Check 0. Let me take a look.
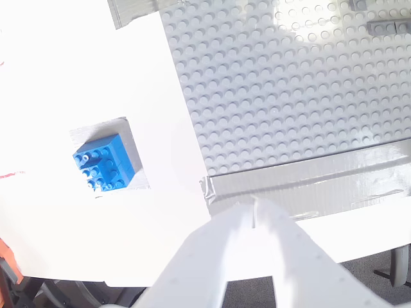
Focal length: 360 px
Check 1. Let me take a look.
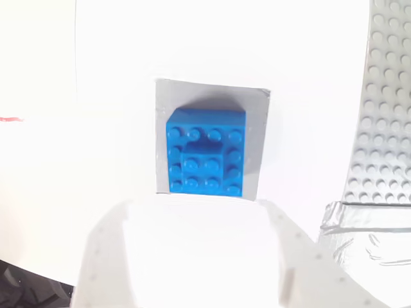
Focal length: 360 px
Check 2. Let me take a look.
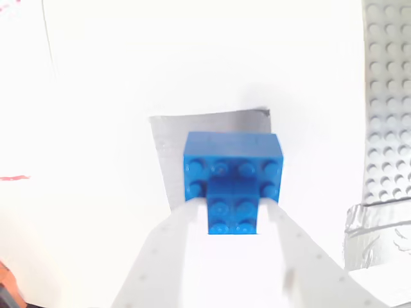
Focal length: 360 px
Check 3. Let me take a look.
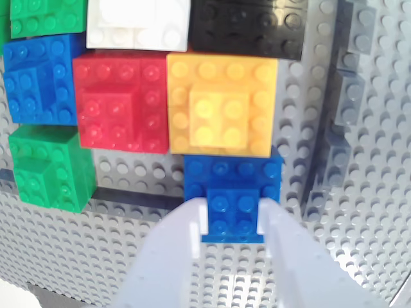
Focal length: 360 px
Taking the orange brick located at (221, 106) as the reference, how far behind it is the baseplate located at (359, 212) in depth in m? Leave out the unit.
0.050
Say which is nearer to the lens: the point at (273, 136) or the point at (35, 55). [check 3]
point at (35, 55)
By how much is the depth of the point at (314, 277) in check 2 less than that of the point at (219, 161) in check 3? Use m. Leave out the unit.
0.045
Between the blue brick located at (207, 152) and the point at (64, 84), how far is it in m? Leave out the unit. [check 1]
0.084
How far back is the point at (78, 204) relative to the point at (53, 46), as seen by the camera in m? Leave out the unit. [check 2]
0.039
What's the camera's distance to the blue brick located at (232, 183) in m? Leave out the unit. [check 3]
0.118
